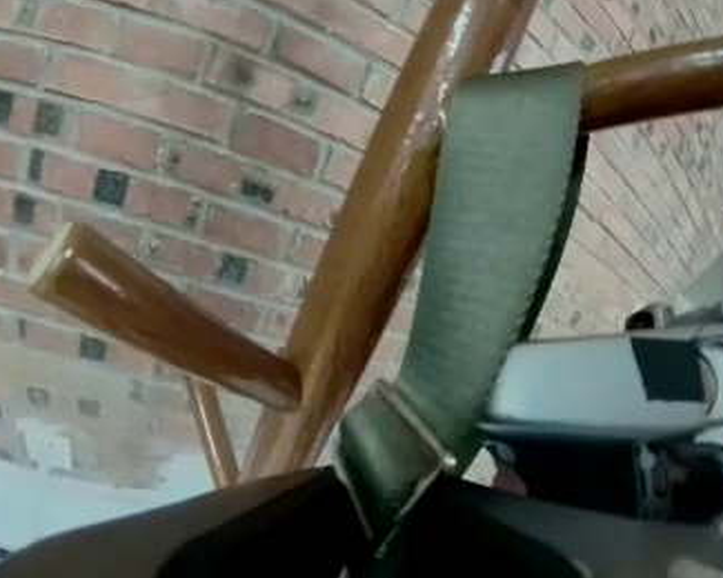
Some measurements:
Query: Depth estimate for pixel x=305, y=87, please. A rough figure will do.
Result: 375 millimetres.
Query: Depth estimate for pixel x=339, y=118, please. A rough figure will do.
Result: 403 millimetres.
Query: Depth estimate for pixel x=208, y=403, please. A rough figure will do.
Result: 188 millimetres.
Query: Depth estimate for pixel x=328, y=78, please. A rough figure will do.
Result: 379 millimetres.
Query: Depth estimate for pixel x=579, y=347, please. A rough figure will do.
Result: 85 millimetres.
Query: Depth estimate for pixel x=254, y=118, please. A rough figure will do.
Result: 373 millimetres.
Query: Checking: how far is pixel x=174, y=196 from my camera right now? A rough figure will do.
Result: 377 millimetres.
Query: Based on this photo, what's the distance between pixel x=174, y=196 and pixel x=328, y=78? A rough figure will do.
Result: 237 millimetres.
